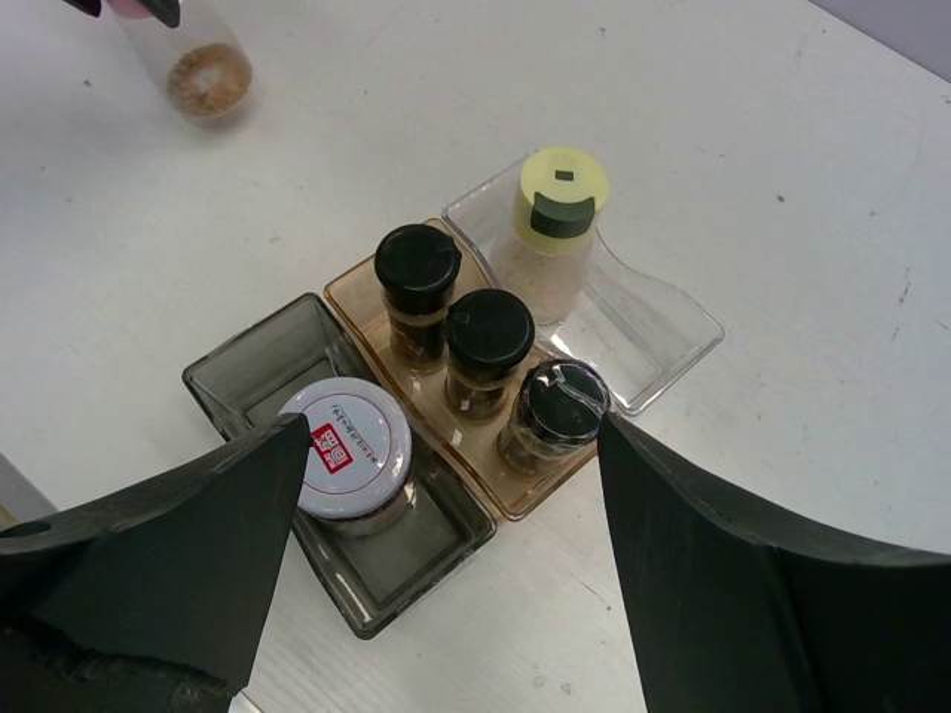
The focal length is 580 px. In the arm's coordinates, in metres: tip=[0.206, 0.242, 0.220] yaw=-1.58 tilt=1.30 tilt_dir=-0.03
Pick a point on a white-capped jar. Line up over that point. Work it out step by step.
White-capped jar: at (358, 489)
Spot straight below the gripper: (441, 535)
Error right in the picture ~ -0.036 m
Error up in the picture ~ 0.006 m
Picture right, in the arm's axes = (cos(yaw), sin(yaw)) = (cos(-1.58), sin(-1.58)) = (-0.009, -1.000)
Picture up, in the arm's axes = (-sin(yaw), cos(yaw)) = (1.000, -0.009)
Move = error right * picture right + error up * picture up = -0.036 * (-0.009, -1.000) + 0.006 * (1.000, -0.009) = (0.006, 0.036) m
Target = tip + move = (0.206, 0.242) + (0.006, 0.036) = (0.212, 0.278) m
Distance to move = sqrt(0.006**2 + 0.036**2) = 0.036 m
Lined up already (within 0.02 m)? 0.036 >= 0.02, so no
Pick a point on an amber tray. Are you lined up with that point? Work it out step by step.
Amber tray: at (467, 444)
Spot straight below the gripper: (441, 535)
Error right in the picture ~ 0.015 m
Error up in the picture ~ 0.053 m
Picture right, in the arm's axes = (cos(yaw), sin(yaw)) = (cos(-1.58), sin(-1.58)) = (-0.009, -1.000)
Picture up, in the arm's axes = (-sin(yaw), cos(yaw)) = (1.000, -0.009)
Move = error right * picture right + error up * picture up = 0.015 * (-0.009, -1.000) + 0.053 * (1.000, -0.009) = (0.053, -0.015) m
Target = tip + move = (0.206, 0.242) + (0.053, -0.015) = (0.259, 0.227) m
Distance to move = sqrt(0.053**2 + (-0.015)**2) = 0.055 m
Lined up (within 0.02 m)? 0.055 >= 0.02, so no
